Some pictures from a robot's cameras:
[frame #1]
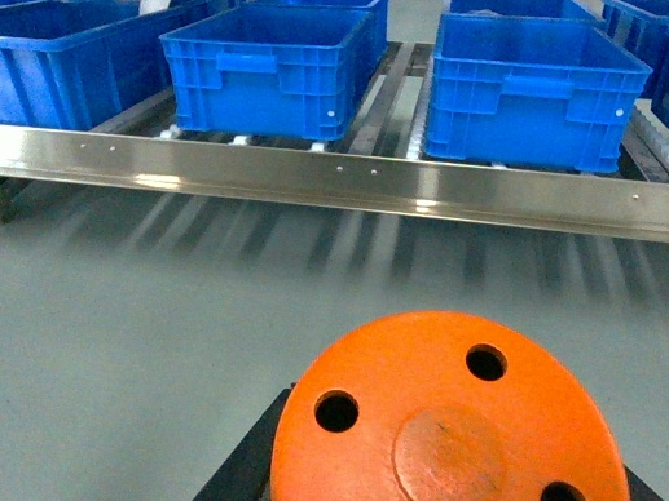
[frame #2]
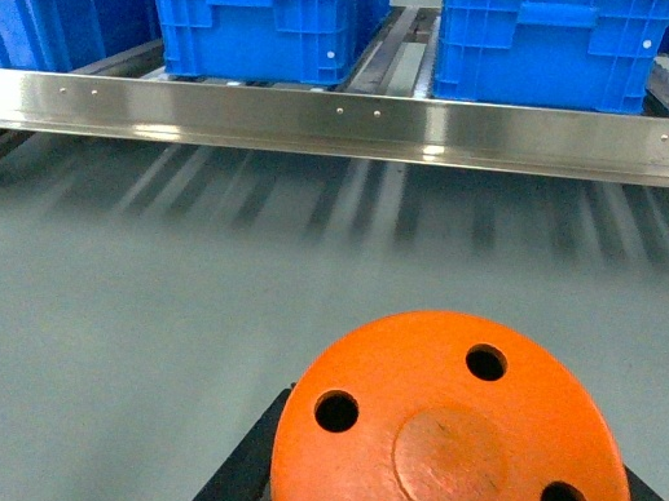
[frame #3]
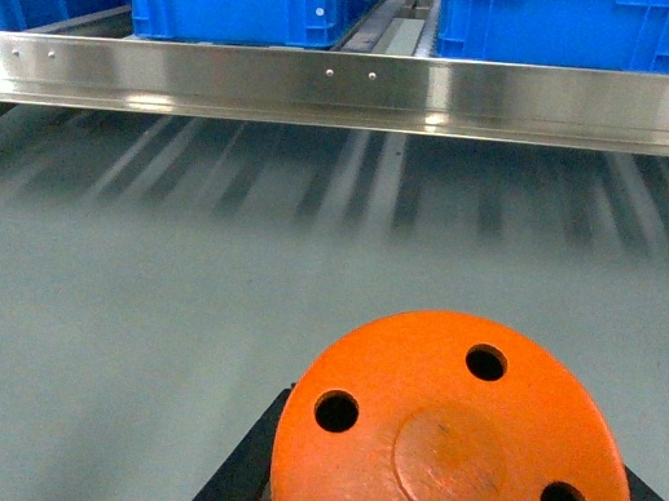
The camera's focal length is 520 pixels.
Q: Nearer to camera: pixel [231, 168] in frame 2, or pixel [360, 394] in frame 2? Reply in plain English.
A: Pixel [360, 394] in frame 2 is nearer.
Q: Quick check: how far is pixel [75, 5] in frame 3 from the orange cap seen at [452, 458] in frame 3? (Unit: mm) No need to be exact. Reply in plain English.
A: Looks like 1045mm.
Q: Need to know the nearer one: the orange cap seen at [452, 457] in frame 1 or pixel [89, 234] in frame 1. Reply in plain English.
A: The orange cap seen at [452, 457] in frame 1, by the look of it.
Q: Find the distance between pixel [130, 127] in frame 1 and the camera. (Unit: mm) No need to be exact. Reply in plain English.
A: About 983mm.
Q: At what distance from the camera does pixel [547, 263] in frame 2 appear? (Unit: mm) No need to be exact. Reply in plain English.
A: 1024mm or so.
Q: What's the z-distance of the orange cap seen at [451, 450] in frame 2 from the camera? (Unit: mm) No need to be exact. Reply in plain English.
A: About 65mm from the camera.
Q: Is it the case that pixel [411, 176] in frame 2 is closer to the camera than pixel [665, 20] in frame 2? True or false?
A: False
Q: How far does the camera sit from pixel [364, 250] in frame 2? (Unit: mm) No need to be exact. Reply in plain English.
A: Looks like 1075mm.
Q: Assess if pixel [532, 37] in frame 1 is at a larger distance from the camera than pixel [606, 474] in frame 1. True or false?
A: True
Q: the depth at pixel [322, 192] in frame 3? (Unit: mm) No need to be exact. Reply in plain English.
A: The depth is 1095mm.
